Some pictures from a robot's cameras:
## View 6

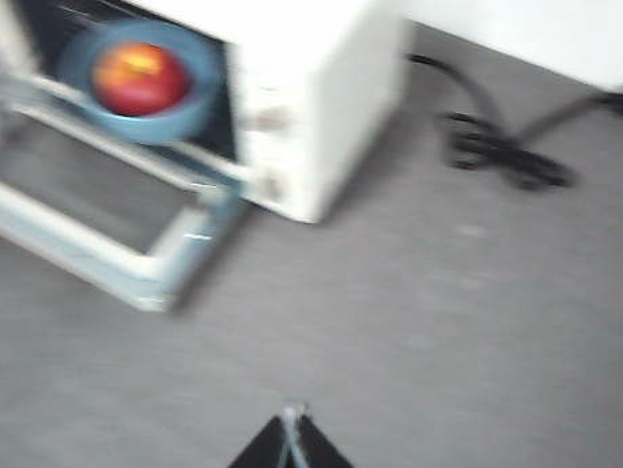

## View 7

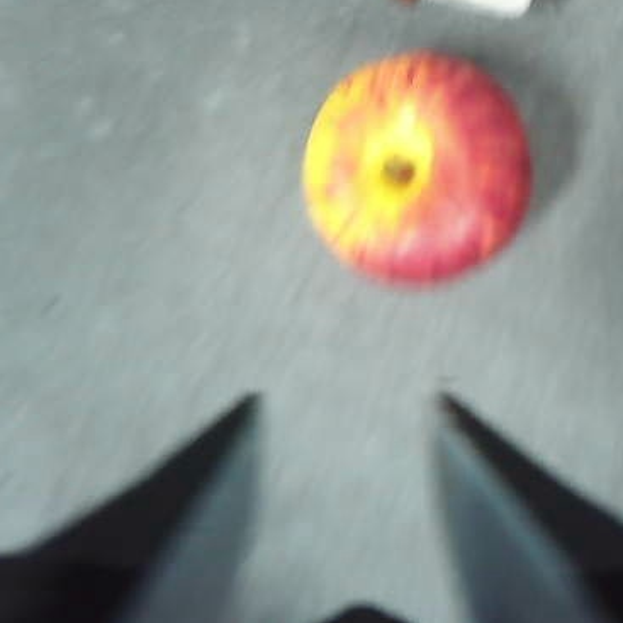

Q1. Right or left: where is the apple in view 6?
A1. Left

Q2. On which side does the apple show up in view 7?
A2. Right

